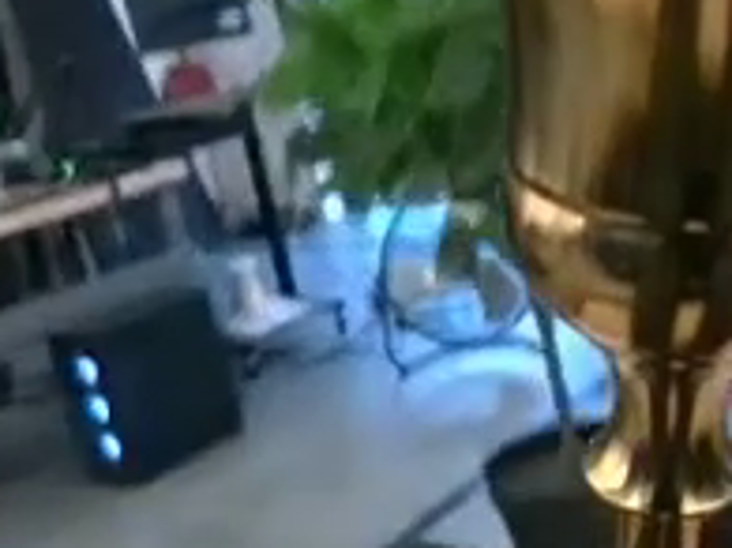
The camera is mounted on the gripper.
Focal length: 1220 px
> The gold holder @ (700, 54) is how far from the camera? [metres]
Around 0.078 m.
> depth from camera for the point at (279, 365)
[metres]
Around 4.920 m.
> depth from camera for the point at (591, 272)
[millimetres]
Around 87 mm.
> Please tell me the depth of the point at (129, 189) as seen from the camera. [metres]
Around 4.338 m.
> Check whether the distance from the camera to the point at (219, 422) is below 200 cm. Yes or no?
No.
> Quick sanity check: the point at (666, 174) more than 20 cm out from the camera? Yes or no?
No.
